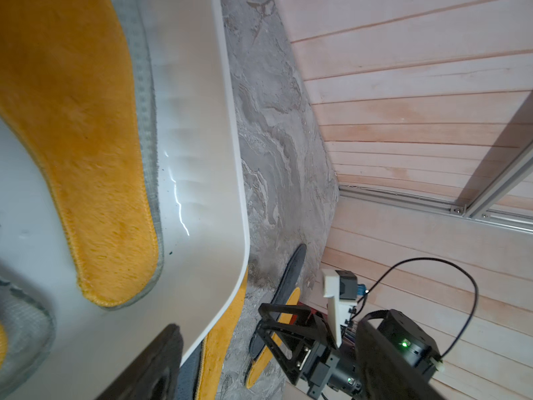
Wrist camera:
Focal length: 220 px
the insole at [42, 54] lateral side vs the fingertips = left
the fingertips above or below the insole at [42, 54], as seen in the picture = below
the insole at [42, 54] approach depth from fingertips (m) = 0.066
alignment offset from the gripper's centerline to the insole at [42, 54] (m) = left: 0.111 and up: 0.100
